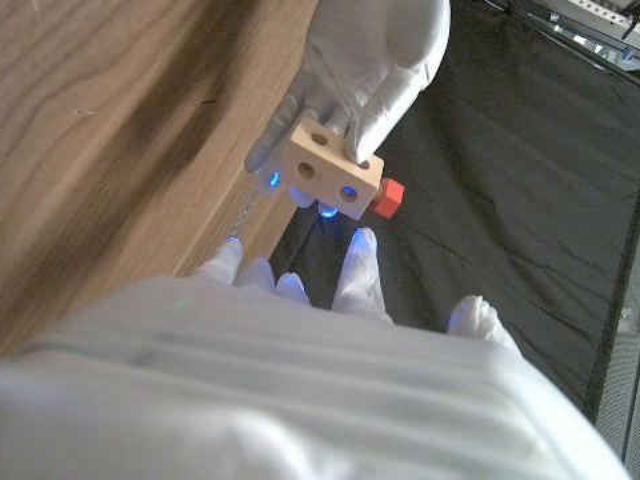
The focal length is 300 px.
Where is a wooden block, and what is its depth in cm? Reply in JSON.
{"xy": [318, 168], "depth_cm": 20.4}
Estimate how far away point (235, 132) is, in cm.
34.2
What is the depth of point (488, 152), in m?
0.816
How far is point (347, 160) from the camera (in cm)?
20.5
